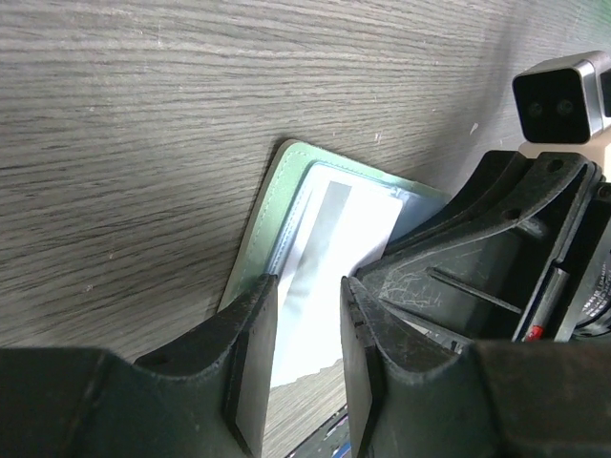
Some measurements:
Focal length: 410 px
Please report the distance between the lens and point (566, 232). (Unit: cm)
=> 18.2 cm.
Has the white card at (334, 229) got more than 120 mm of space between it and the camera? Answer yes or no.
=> Yes.
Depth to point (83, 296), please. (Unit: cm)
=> 10.2 cm.
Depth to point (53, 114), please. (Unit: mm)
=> 80 mm.
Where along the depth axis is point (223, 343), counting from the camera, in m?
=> 0.083 m.
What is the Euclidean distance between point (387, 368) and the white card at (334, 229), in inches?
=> 3.9 in.
